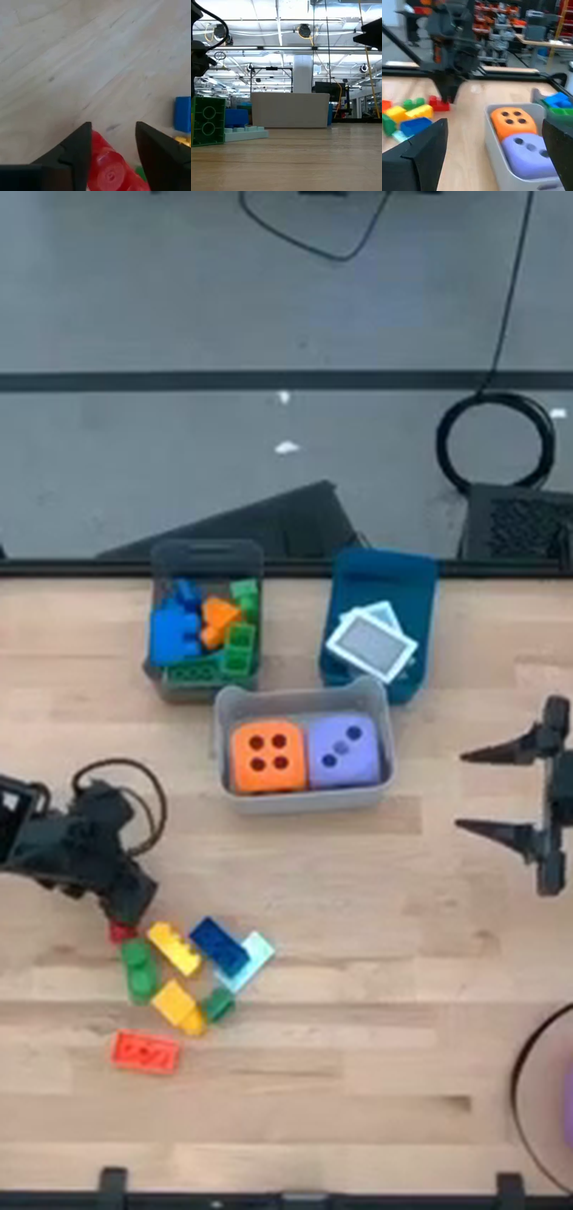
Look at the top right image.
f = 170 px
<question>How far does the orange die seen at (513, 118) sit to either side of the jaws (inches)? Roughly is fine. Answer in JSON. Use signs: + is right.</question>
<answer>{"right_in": 2}</answer>
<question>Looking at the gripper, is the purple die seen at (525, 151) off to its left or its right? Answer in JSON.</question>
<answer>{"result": "right"}</answer>
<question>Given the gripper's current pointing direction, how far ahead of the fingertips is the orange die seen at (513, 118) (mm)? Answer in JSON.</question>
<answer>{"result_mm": 204}</answer>
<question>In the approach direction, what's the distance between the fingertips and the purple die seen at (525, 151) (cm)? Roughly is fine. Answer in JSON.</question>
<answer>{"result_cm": 12}</answer>
